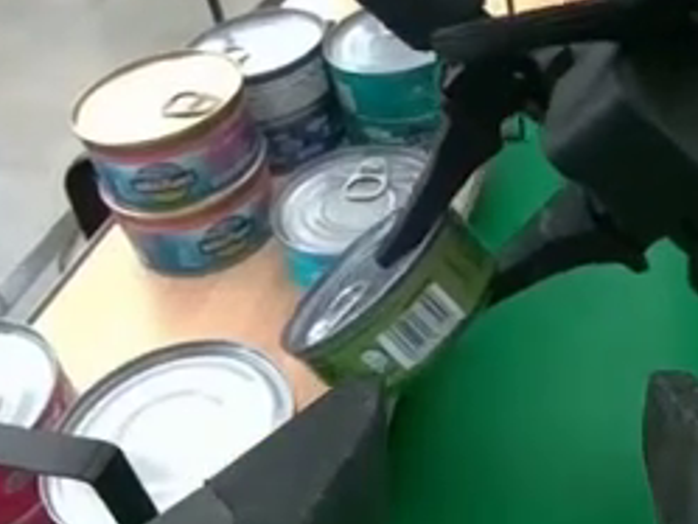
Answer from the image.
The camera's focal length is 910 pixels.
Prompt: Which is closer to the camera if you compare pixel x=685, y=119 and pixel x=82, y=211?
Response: pixel x=685, y=119

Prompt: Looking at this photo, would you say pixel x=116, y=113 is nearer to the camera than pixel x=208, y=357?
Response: no

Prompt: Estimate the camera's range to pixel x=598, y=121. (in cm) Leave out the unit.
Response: 24.3

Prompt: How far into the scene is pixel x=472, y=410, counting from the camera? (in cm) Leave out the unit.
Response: 42.6

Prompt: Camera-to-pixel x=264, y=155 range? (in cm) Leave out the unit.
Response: 47.6

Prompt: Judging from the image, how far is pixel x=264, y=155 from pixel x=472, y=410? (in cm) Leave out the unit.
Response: 16.9

